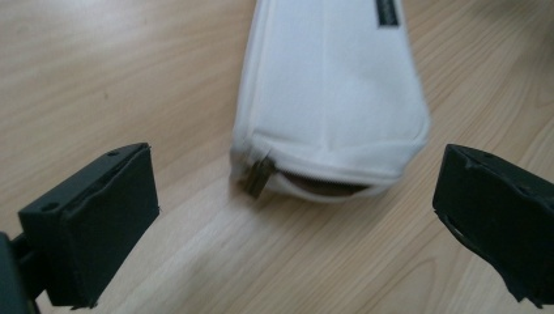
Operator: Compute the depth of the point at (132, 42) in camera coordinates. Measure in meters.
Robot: I'd say 0.21 meters.
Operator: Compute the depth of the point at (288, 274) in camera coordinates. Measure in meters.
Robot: I'd say 0.14 meters.
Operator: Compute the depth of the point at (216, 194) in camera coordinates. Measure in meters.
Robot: I'd say 0.16 meters.
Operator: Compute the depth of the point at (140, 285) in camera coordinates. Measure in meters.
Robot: I'd say 0.13 meters.
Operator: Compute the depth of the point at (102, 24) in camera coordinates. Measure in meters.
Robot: I'd say 0.22 meters.
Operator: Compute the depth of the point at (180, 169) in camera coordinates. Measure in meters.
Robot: I'd say 0.16 meters.
